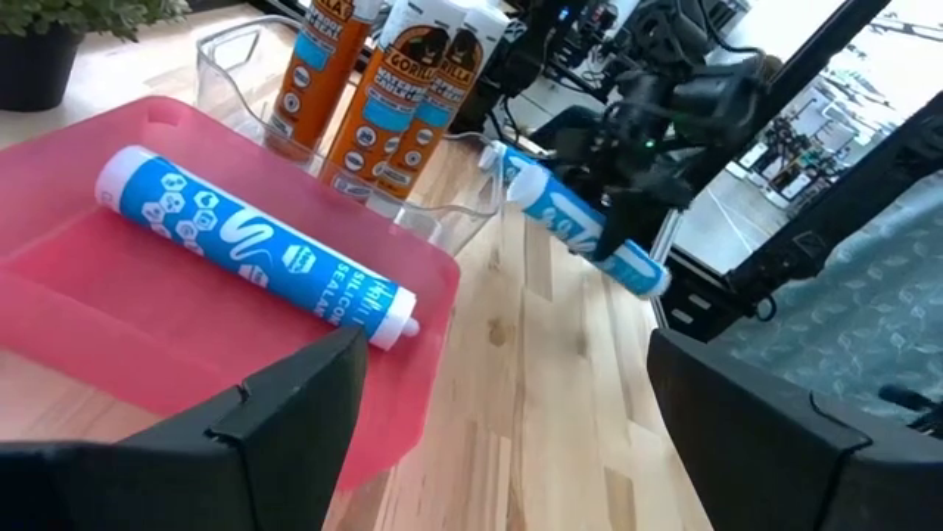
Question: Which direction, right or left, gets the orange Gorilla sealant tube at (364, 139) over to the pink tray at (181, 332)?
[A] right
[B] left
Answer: B

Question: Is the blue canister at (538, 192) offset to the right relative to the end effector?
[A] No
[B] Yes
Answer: B

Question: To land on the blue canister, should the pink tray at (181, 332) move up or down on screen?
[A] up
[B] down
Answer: A

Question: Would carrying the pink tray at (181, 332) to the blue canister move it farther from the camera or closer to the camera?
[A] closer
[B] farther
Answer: B

